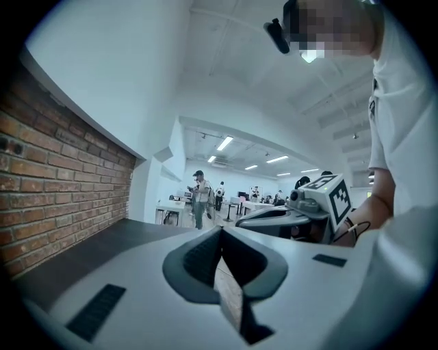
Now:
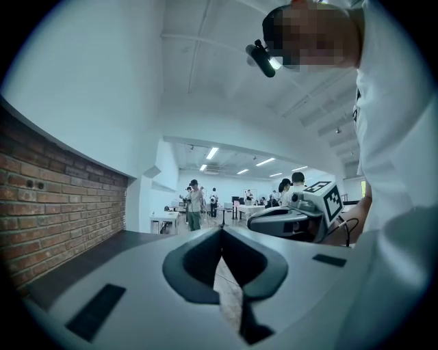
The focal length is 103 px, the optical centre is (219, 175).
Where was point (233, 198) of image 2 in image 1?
[240, 193]
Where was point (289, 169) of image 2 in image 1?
[298, 169]
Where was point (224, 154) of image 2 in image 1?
[234, 148]
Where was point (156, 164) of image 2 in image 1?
[169, 145]
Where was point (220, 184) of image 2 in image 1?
[227, 178]
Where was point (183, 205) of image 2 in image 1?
[188, 195]
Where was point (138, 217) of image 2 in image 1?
[144, 205]
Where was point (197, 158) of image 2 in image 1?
[206, 148]
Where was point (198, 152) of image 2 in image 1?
[209, 142]
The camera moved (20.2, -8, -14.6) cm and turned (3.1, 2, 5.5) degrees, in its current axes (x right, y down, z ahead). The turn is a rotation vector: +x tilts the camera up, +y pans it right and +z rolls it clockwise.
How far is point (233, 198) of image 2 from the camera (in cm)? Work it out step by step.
Same point in image 1: (240, 193)
Lens distortion: small
With the camera's turn undone = (240, 193) rotated by (-3.1, -2, -5.5) degrees = (238, 197)
Parallax in x = 238 − 233 = 5 px, too small to triangulate
Depth ≈ 480.1 cm
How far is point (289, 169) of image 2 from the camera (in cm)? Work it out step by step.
Same point in image 1: (298, 169)
Lens distortion: too large to triangulate
Depth ≈ 434.3 cm
